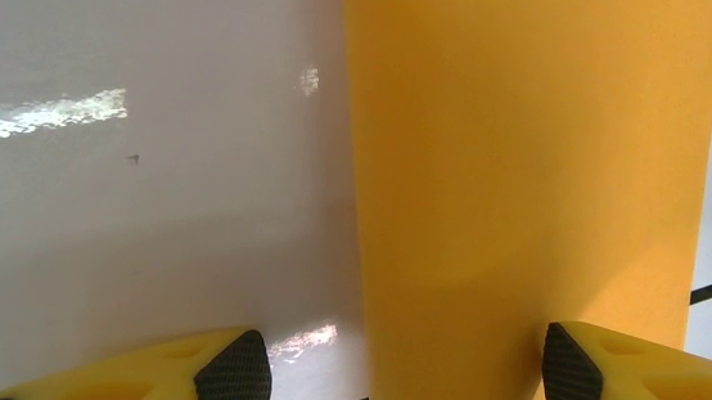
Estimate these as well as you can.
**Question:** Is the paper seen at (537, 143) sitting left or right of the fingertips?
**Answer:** right

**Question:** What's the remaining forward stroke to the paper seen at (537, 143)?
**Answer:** about 1.5 cm

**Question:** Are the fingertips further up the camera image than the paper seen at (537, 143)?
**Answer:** no

